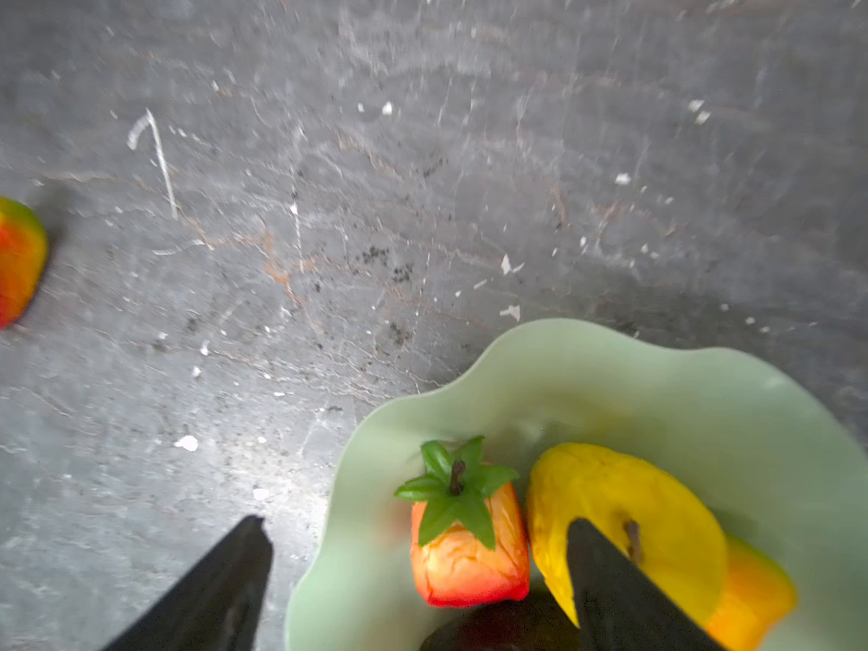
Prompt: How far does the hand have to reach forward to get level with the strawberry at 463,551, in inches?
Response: 1 inch from the fingertips.

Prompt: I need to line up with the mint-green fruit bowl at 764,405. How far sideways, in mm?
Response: Something like 117 millimetres right.

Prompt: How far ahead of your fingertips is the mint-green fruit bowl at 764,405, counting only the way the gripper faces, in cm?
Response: 4 centimetres along the approach axis.

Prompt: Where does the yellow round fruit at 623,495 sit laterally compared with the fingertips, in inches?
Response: Something like 3 inches right.

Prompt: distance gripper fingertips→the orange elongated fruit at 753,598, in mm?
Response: Something like 124 millimetres.

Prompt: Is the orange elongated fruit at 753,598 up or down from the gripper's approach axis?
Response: Go down.

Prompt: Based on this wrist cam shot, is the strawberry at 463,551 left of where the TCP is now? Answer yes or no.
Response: No.

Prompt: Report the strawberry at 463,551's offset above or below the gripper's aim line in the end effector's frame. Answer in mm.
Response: It's 42 millimetres down.

